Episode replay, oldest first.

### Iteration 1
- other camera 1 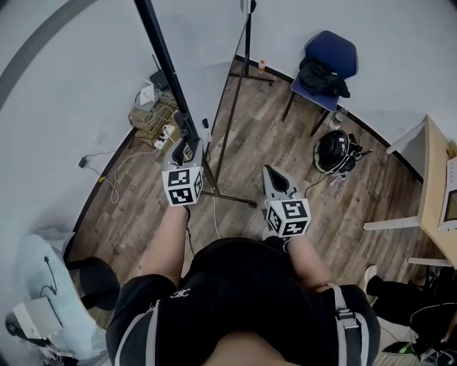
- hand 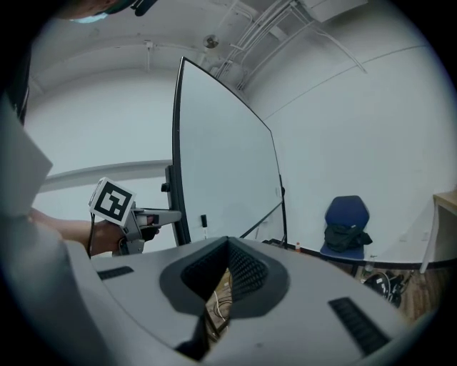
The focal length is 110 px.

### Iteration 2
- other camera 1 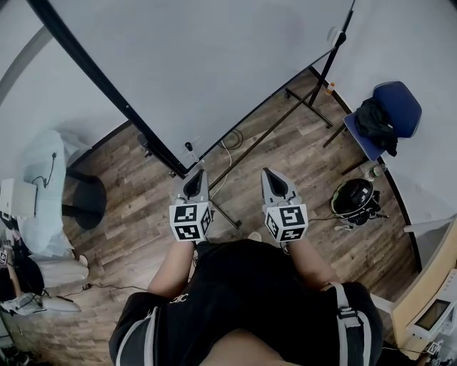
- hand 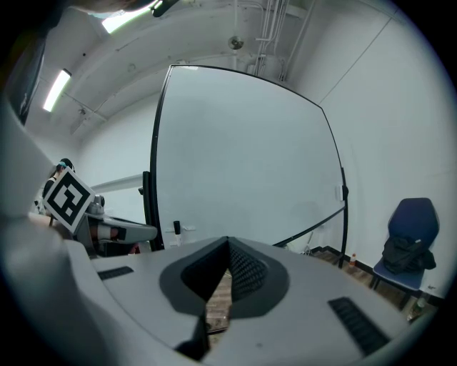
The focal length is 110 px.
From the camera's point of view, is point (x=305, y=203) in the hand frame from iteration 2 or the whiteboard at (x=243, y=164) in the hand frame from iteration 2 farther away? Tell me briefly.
Point (x=305, y=203) in the hand frame from iteration 2.
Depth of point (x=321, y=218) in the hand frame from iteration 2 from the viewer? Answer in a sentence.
That's 479 mm.
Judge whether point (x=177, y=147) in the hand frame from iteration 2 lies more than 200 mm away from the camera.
Yes.
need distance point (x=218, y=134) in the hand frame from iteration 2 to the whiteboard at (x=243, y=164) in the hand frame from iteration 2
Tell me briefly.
~137 mm
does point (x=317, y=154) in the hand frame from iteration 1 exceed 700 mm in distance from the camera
Yes.
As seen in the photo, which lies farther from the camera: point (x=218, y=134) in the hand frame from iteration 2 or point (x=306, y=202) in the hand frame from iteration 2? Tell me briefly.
Point (x=306, y=202) in the hand frame from iteration 2, by depth.
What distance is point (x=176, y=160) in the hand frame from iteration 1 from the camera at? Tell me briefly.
Looks like 281 mm.
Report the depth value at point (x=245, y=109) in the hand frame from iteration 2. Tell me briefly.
Estimated at 406 mm.
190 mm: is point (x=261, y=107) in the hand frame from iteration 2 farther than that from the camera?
Yes.
